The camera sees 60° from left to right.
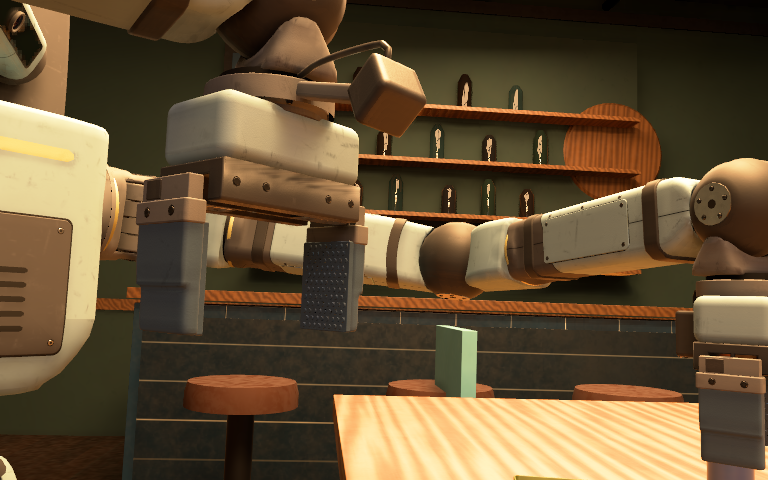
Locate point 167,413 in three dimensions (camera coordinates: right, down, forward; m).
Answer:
(-1.011, 0.811, 3.082)

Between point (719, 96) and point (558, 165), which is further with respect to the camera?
point (719, 96)

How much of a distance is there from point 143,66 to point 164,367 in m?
2.801

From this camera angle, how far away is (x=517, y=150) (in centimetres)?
507.9

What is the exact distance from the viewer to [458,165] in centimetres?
487.2

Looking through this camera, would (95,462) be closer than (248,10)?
No

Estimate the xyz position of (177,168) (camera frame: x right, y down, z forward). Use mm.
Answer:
(-101, -35, 324)

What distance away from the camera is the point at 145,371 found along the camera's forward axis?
309.0 cm

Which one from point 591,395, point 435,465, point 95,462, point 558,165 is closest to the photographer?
point 435,465

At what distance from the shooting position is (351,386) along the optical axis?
10.417ft

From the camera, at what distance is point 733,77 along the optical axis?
5.452 metres

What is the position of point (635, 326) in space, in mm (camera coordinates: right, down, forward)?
(1279, 440, 3355)

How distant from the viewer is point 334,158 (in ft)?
1.169

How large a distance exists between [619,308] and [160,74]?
3.696 meters

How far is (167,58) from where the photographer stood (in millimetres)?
5013

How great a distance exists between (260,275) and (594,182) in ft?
8.697

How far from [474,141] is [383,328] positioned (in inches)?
90.33

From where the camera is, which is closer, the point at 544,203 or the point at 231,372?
the point at 231,372

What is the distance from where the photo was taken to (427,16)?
5.244 metres

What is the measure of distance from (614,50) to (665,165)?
1009mm

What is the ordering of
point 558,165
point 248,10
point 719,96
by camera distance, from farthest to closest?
point 719,96
point 558,165
point 248,10

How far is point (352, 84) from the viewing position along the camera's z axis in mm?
283

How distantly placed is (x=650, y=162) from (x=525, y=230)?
16.023ft
